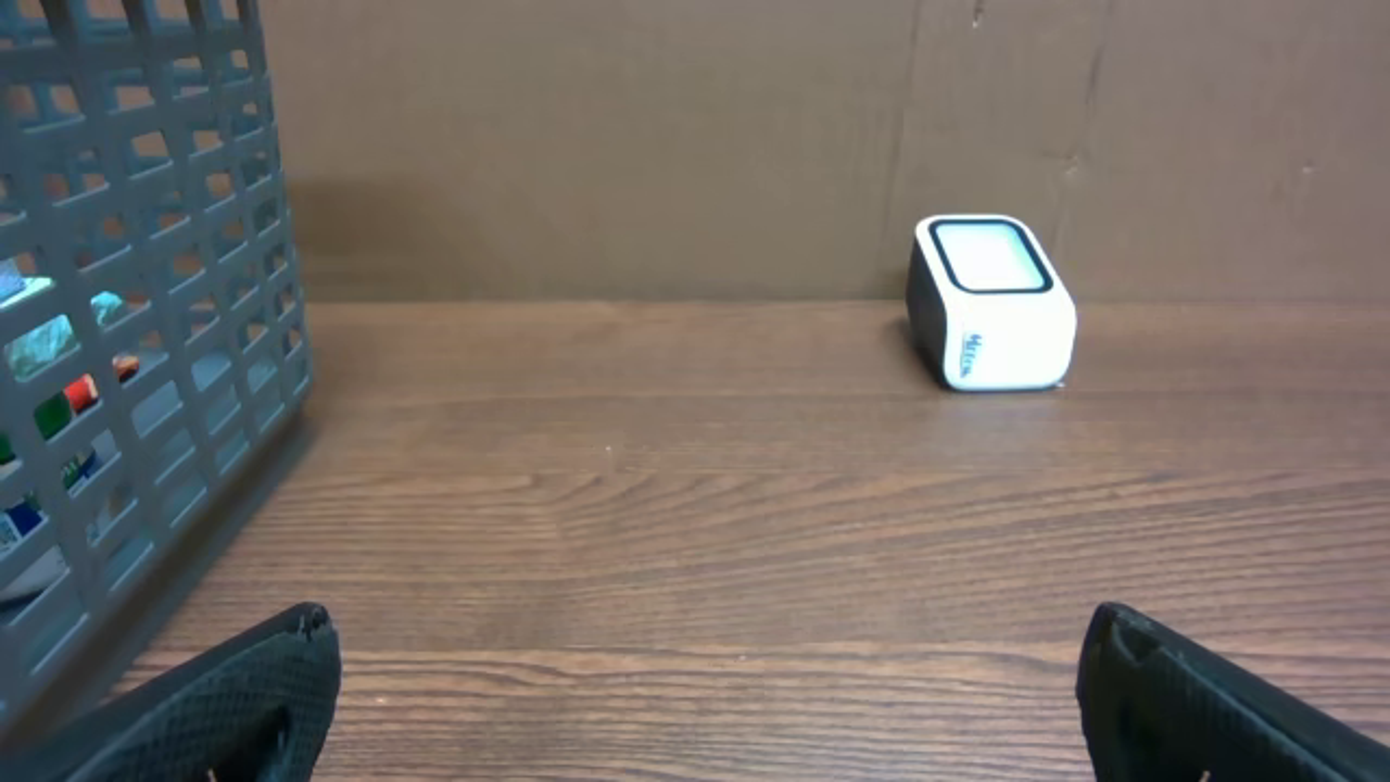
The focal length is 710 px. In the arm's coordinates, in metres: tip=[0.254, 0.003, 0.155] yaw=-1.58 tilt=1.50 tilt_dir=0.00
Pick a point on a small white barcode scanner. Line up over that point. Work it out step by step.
Small white barcode scanner: at (991, 311)
Spot straight below the gripper: below the image
Gap right in the image ≈ 0.192 m
Gap up in the image ≈ 0.361 m
Image right, in the arm's axes = (cos(yaw), sin(yaw)) = (cos(-1.58), sin(-1.58)) = (-0.009, -1.000)
Image up, in the arm's axes = (-sin(yaw), cos(yaw)) = (1.000, -0.009)
Move = gap right × image right + gap up × image up = 0.192 × (-0.009, -1.000) + 0.361 × (1.000, -0.009) = (0.359, -0.195) m
Goal = tip + move = (0.254, 0.003) + (0.359, -0.195) = (0.613, -0.192) m
Length of the move = √(0.359² + (-0.195)²) = 0.409 m
Lined up to begin with (within 0.02 m)? 0.409 ≥ 0.02, so no
